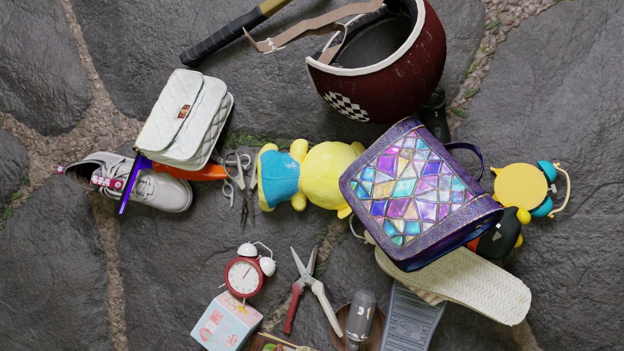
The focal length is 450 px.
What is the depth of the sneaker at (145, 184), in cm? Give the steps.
Edges: (67, 166), (189, 207)
Actual span across the line of sight ≈ 26.2 cm
Apparent span = √((189 − 67)² + (207 − 166)²) = 129 px
Distance = focal length × actual span ÷ apparent span = 450 × 26.2 ÷ 129 = 91.4 cm
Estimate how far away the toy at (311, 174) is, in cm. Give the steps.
Edges: (259, 151), (365, 151)
Actual span across the line of sight ≈ 19.9 cm
Apparent span = 365 − 259 = 106 px
Distance = focal length × actual span ÷ apparent span = 450 × 19.9 ÷ 106 = 84.5 cm
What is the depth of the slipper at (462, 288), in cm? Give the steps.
Edges: (376, 246), (530, 304)
Actual span across the line of sight ≈ 28.3 cm
Apparent span = √((530 − 376)² + (304 − 246)²) = 165 px
Distance = focal length × actual span ÷ apparent span = 450 × 28.3 ÷ 165 = 77.2 cm
